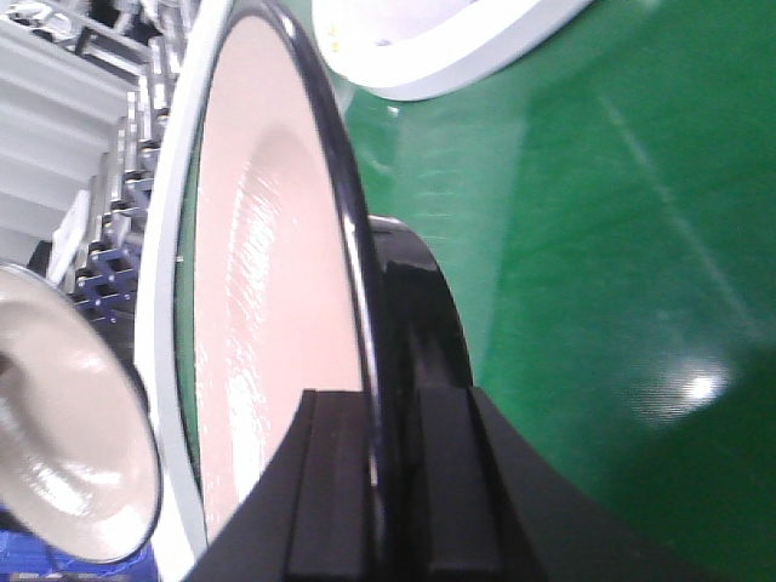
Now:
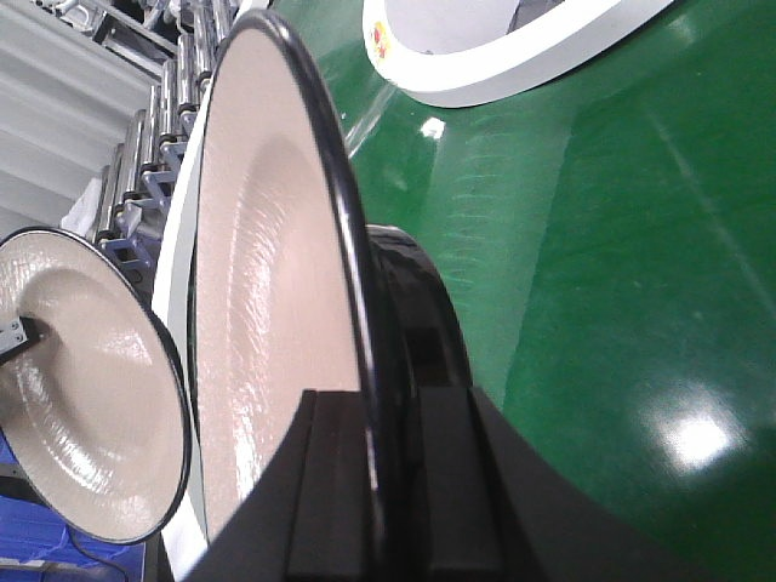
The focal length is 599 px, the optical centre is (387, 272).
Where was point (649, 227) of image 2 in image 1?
[607, 220]
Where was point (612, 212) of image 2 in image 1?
[571, 206]
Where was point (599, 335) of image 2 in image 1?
[564, 337]
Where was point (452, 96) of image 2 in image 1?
[410, 88]
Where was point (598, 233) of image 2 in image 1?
[558, 228]
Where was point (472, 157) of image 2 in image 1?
[432, 152]
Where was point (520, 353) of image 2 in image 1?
[489, 359]
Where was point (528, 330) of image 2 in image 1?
[495, 334]
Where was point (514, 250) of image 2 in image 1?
[478, 250]
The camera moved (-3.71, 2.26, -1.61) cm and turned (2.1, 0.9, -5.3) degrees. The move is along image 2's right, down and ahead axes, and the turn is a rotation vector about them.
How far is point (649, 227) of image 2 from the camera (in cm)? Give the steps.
Same point in image 1: (607, 220)
Lens distortion: small
With the camera's turn undone = (607, 220) rotated by (-2.1, -0.9, 5.3) degrees = (599, 262)
Disparity in x = 599 − 649 = -50 px
Pixels from centre = 599 − 387 = 212 px
Depth = (focal length × move right − pixels from centre × move ahead) ÷ disparity = (599 × (-3.71) − 212 × (-1.61)) ÷ (-50) = (-2222.29 − (-341.32)) ÷ (-50) = -1880.97 ÷ (-50) = 37.6 cm
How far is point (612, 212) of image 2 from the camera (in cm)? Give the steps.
Same point in image 1: (571, 206)
Lens distortion: small
With the camera's turn undone = (571, 206) rotated by (-2.1, -0.9, 5.3) degrees = (565, 245)
Disparity in x = 565 − 612 = -47 px
Pixels from centre = 565 − 387 = 178 px
Depth = (focal length × move right − pixels from centre × move ahead) ÷ disparity = (599 × (-3.71) − 178 × (-1.61)) ÷ (-47) = (-2222.29 − (-286.58)) ÷ (-47) = -1935.71 ÷ (-47) = 41.2 cm
